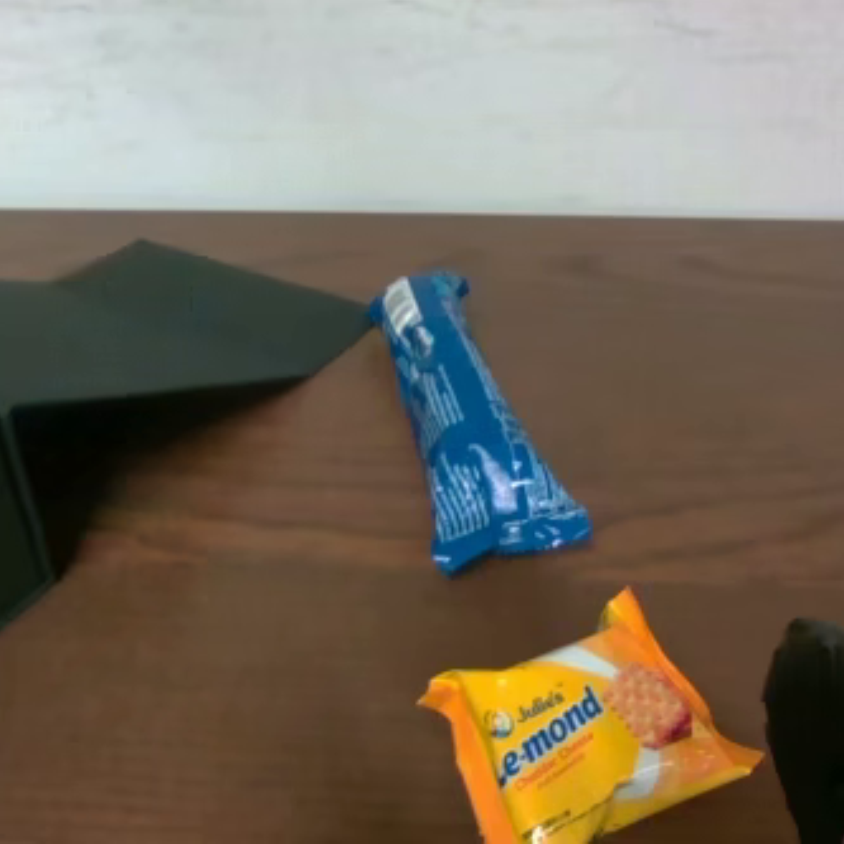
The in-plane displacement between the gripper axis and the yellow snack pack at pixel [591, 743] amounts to six centimetres to the right and twelve centimetres down.
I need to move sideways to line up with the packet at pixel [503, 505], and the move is five centimetres to the right.
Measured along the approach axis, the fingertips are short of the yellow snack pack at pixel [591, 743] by ten centimetres.
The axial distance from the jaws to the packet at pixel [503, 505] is eighteen centimetres.
